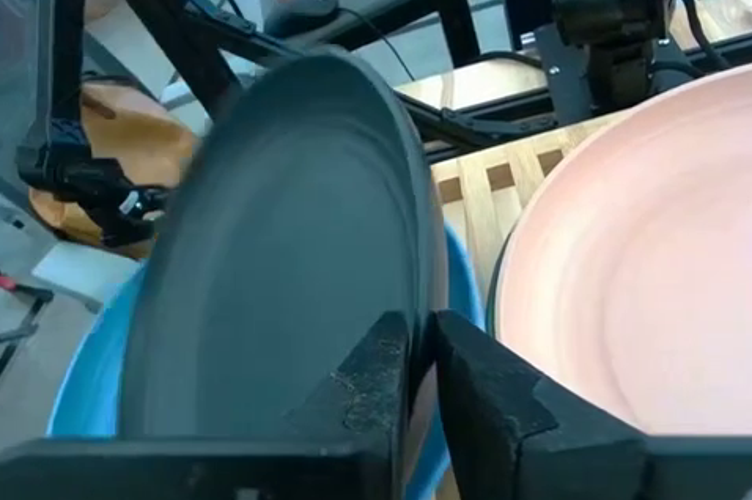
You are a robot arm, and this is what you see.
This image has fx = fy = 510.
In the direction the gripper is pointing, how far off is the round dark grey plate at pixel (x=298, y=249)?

7.4 cm.

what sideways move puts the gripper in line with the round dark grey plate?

Left by 3.8 cm.

